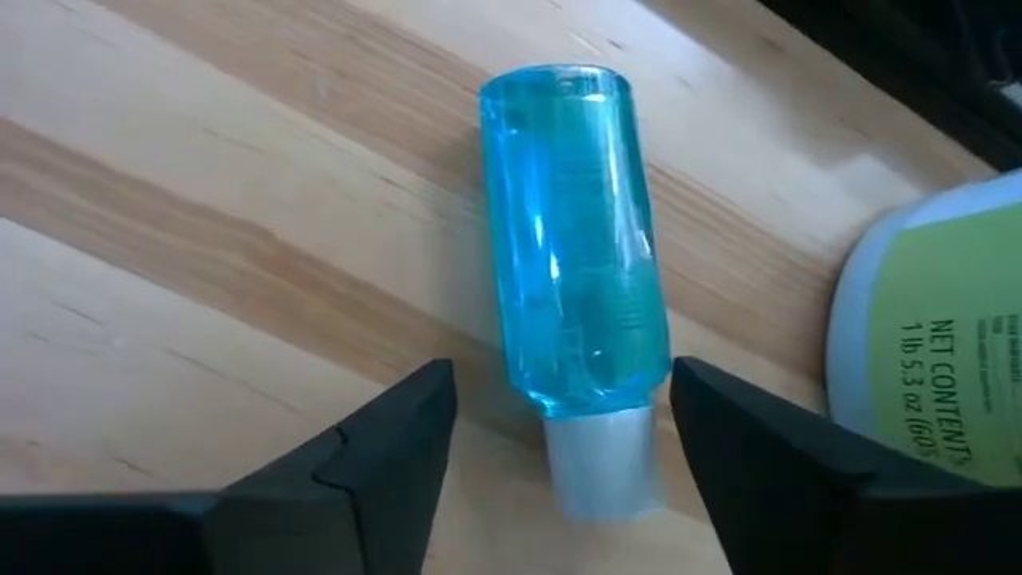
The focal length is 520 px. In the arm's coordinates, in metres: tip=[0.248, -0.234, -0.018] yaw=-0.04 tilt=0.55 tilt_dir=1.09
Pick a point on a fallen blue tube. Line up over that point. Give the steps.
Fallen blue tube: at (577, 262)
Where the gripper would land: (571, 374)
Error right in the picture ≈ -0.009 m
Error up in the picture ≈ 0.019 m
Picture right, in the arm's axes = (cos(yaw), sin(yaw)) = (cos(-0.04), sin(-0.04)) = (0.999, -0.040)
Picture up, in the arm's axes = (-sin(yaw), cos(yaw)) = (0.040, 0.999)
Move = error right · picture right + error up · picture up = -0.009 · (0.999, -0.040) + 0.019 · (0.040, 0.999) = (-0.008, 0.019) m
Target = tip + move = (0.248, -0.234) + (-0.008, 0.019) = (0.240, -0.215) m
Length of the move = √((-0.008)² + 0.019²) = 0.021 m
Lined up before moving (within 0.02 m)? 0.021 ≥ 0.02, so no
